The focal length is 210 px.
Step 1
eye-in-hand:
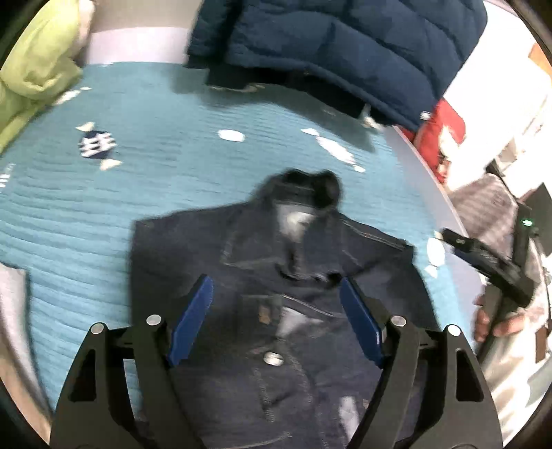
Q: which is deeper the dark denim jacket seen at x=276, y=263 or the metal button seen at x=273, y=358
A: The dark denim jacket
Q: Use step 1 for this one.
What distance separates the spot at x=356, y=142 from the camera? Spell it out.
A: Sixty-two centimetres
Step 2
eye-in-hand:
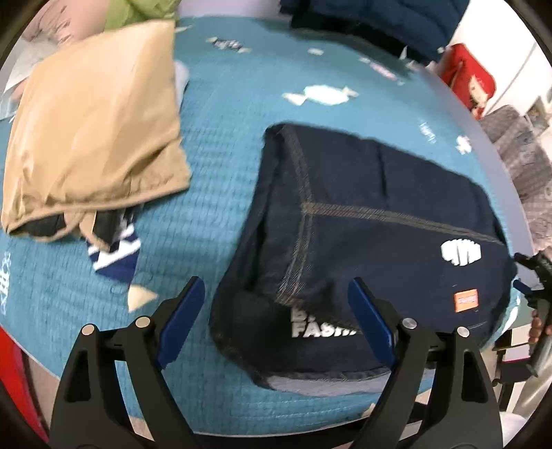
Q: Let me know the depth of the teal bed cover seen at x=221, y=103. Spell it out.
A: Thirty-one centimetres
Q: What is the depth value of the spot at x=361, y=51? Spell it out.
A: Sixty-five centimetres
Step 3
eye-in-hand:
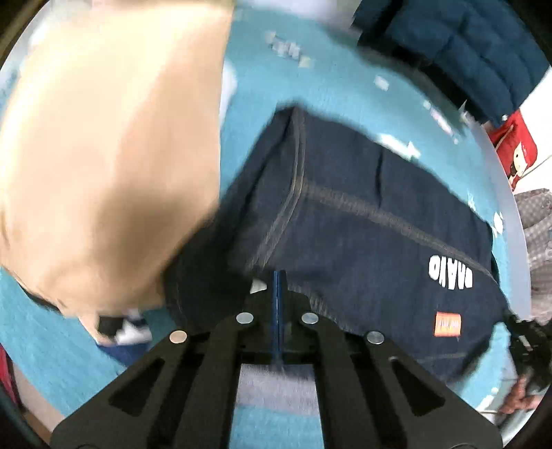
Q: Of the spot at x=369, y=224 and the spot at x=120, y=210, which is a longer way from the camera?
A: The spot at x=369, y=224
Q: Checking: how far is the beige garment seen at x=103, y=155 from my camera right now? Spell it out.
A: Eight centimetres
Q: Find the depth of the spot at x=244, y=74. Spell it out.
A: Thirty-one centimetres
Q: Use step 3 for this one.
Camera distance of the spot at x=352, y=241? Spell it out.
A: Nineteen centimetres
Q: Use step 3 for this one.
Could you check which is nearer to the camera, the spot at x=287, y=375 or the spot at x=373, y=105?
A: The spot at x=287, y=375
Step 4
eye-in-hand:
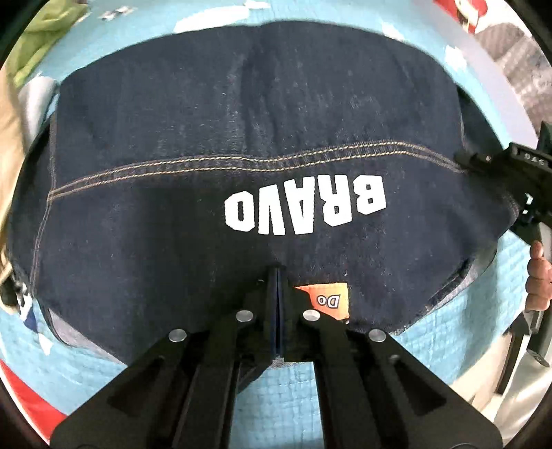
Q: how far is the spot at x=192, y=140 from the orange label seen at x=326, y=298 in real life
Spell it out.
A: Thirteen centimetres
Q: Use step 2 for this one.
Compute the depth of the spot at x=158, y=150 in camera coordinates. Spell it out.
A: Twenty centimetres
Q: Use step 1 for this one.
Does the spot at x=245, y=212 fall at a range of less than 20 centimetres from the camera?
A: No
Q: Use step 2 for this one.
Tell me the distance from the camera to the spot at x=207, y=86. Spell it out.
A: Thirty-three centimetres
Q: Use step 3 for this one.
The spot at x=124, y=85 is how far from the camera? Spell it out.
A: Nine centimetres
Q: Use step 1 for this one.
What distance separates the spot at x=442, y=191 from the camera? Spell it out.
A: Fifty-two centimetres
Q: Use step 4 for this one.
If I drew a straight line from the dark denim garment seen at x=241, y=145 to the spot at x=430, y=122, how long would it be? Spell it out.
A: Seventeen centimetres
